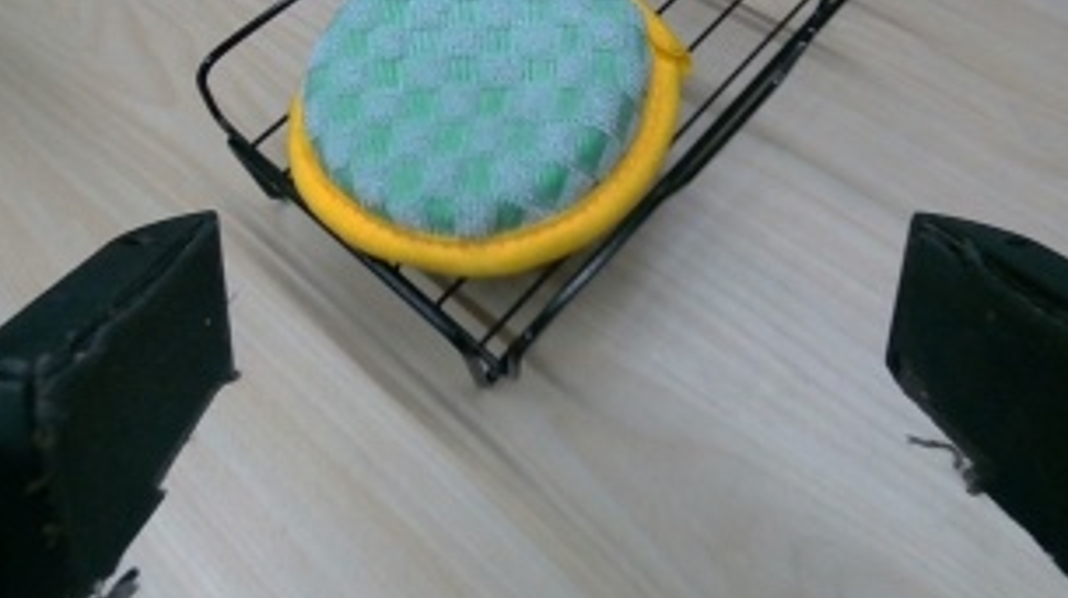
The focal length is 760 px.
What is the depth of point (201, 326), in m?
0.086
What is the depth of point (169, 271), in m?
0.080
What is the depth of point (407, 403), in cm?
23.9
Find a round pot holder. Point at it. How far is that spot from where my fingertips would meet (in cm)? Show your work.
Where the fingertips would meet: at (552, 253), depth ~ 11.2 cm
Round pot holder: at (484, 113), depth ~ 21.4 cm
Ahead = object depth - fingertip depth = 21.4 - 11.2 = 10.2 cm
Right of the fingertips ~ -1.1 cm
Down from the fingertips ~ -3.2 cm
Total distance = sqrt(ahead**2 + right**2 + down**2) = sqrt(10.2**2 + (-1.1)**2 + (-3.2)**2) = 10.7 cm
